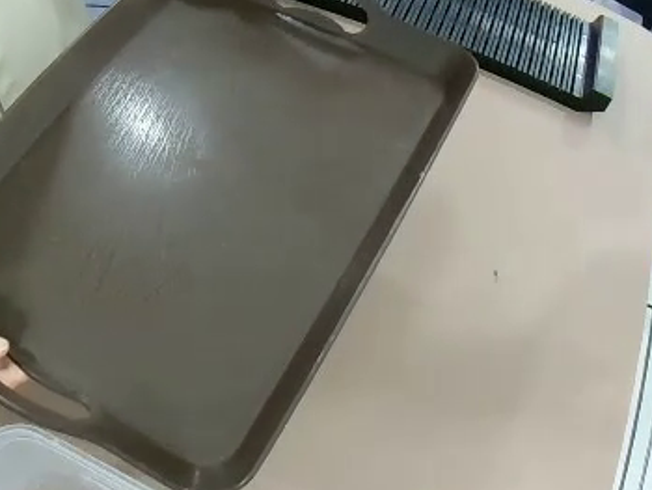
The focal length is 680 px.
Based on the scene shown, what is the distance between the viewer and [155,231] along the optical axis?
51.8cm

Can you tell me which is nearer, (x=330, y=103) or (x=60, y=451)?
(x=60, y=451)

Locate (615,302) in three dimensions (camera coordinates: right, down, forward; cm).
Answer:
(32.6, 5.7, 70.7)

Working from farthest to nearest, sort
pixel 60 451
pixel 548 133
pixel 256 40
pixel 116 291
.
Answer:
pixel 548 133 > pixel 256 40 > pixel 116 291 > pixel 60 451

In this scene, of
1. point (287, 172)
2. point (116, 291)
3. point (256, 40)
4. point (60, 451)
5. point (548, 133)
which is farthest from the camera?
point (548, 133)

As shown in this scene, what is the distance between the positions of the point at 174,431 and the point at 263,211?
7.33 inches

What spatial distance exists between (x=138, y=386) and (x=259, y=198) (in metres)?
0.18

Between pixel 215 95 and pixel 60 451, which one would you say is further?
pixel 215 95

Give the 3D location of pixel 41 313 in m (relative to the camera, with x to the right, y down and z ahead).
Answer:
(-0.216, 0.051, 0.481)

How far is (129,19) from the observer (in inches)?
23.66

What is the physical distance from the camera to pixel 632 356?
26.68 inches

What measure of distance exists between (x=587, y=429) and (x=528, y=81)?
17.56 inches

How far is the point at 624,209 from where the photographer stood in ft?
2.55

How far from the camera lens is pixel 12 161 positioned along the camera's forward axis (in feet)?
1.76

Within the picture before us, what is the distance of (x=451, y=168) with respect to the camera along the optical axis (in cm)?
75.8

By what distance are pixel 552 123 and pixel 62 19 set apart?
1.945 ft

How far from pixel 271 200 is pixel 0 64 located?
285mm

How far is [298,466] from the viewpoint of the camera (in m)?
0.56

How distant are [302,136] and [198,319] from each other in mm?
183

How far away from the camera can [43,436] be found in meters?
0.45

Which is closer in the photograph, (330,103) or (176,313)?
(176,313)

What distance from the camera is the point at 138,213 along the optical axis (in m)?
0.52

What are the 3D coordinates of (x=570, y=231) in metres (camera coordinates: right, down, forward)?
(0.283, -0.019, 0.744)
